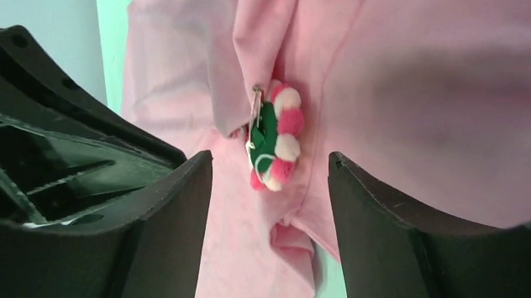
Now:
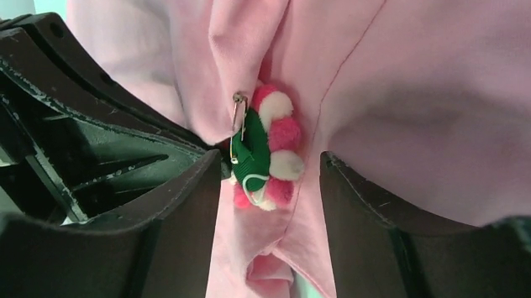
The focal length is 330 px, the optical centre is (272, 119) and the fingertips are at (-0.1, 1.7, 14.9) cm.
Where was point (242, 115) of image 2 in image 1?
[259, 103]
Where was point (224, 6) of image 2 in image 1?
[243, 13]
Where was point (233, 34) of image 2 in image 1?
[251, 36]
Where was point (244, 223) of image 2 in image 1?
[264, 196]
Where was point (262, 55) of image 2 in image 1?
[277, 53]
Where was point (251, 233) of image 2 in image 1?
[271, 204]
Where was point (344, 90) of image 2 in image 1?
[342, 72]
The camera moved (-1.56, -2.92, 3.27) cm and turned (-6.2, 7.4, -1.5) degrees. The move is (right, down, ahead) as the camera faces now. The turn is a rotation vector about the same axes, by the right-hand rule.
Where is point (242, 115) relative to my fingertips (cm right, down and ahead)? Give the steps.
Same point in image 1: (259, 103)
Lens distortion: small
Without the rotation = (259, 103) rotated by (6.2, -7.4, 1.5) degrees = (216, 65)
Shift in y = 65 - 115 = -50 px
Pixels from centre = 65 - 119 = -54 px
Depth = (focal length × move down - pixels from centre × move ahead) / shift = (330 × (-2.92) - (-54) × 3.27) / (-50) = (-963.6 - (-176.58)) / (-50) = -787.02 / (-50) = 15.7 cm
Right of the camera = (x - centre x) × depth / focal length = (242 - 272) × 15.7 / 330 = -1.4 cm
Down from the camera = (y - centre y) × depth / focal length = (115 - 119) × 15.7 / 330 = -0.2 cm
Offset = (right, down, depth) - fingertips = (-1.4, -0.2, 15.7) - (-0.1, 1.7, 14.9) = (-1.3, -1.9, 0.8) cm
Would closing now pinch that exact spot? no
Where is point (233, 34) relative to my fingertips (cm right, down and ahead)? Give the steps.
Same point in image 1: (251, 36)
Lens distortion: small
Without the rotation = (251, 36) rotated by (6.2, -7.4, 1.5) degrees = (209, -6)
Shift in y = -6 - 34 = -40 px
Pixels from centre = -6 - 119 = -125 px
Depth = (focal length × move down - pixels from centre × move ahead) / shift = (330 × (-2.92) - (-125) × 3.27) / (-40) = (-963.6 - (-408.75)) / (-40) = -554.85 / (-40) = 13.9 cm
Right of the camera = (x - centre x) × depth / focal length = (233 - 272) × 13.9 / 330 = -1.6 cm
Down from the camera = (y - centre y) × depth / focal length = (34 - 119) × 13.9 / 330 = -3.6 cm
Offset = (right, down, depth) - fingertips = (-1.6, -3.6, 13.9) - (-0.1, 1.7, 14.9) = (-1.5, -5.3, -1.0) cm
Would closing now pinch that exact spot? no
